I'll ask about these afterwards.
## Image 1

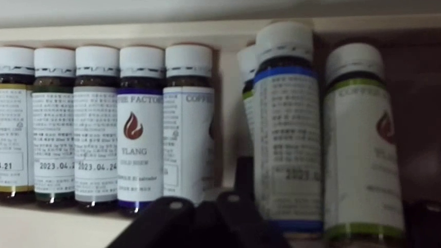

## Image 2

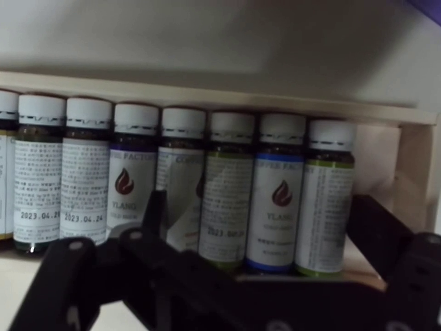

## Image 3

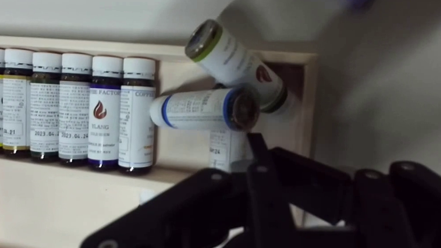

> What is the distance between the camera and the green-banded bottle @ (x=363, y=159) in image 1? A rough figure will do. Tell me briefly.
About 0.13 meters from the camera.
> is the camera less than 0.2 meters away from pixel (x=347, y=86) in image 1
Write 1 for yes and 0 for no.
1
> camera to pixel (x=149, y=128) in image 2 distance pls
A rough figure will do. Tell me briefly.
It's 0.16 meters away.
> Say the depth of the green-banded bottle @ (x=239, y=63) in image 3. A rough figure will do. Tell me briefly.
It's 0.16 meters away.
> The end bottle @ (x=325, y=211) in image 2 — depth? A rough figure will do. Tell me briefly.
Somewhere near 0.16 meters.
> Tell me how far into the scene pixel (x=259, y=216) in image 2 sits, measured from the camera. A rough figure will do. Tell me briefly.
About 0.16 meters.
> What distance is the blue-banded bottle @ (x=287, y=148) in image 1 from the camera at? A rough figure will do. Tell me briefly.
Approximately 0.13 meters.
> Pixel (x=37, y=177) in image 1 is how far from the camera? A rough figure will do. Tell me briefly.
Estimated at 0.19 meters.
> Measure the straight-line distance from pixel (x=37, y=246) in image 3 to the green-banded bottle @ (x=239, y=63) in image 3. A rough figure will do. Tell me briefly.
About 0.23 meters.
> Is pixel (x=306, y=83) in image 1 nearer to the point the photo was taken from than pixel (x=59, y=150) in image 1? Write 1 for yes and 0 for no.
1
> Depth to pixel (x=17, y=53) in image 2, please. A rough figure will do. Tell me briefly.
That's 0.18 meters.
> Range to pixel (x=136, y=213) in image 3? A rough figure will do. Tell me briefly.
I'd say 0.10 meters.
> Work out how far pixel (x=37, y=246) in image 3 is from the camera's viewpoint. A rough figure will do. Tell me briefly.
It's 0.26 meters away.
